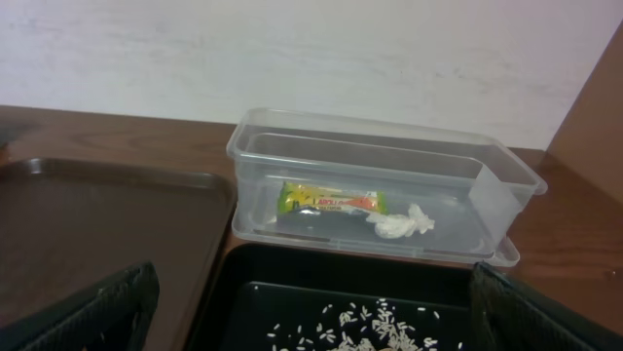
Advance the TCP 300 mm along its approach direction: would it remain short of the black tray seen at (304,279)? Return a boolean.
false

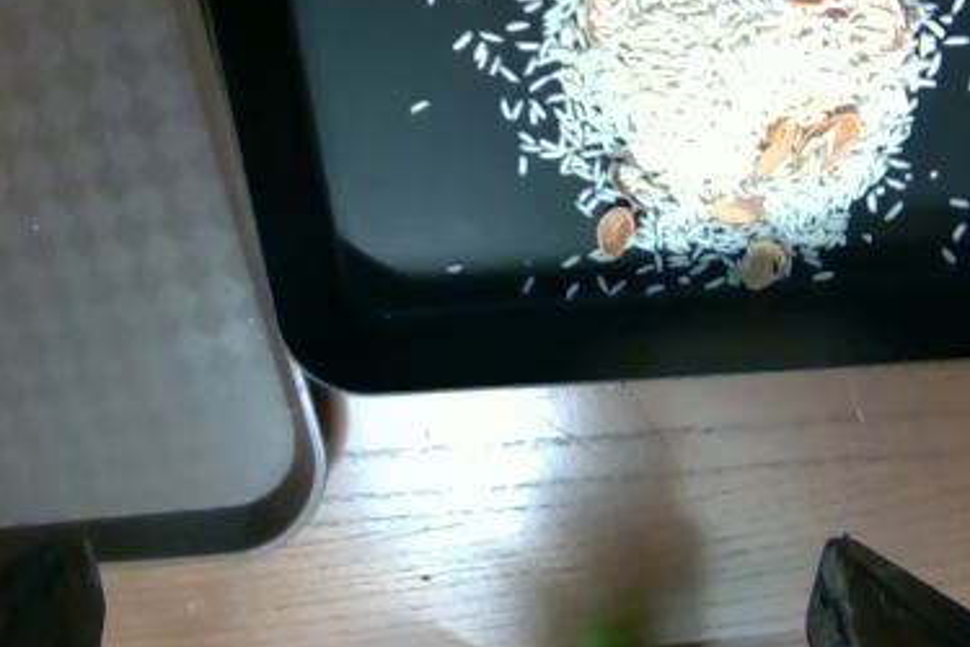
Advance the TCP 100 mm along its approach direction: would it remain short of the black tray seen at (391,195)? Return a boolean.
true

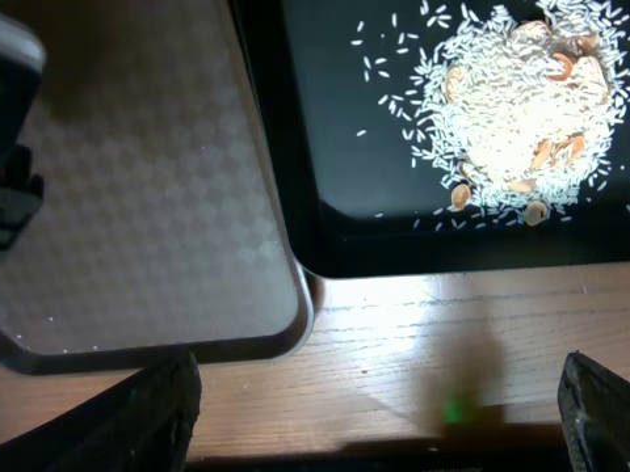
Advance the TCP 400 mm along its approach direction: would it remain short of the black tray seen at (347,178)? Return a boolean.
false

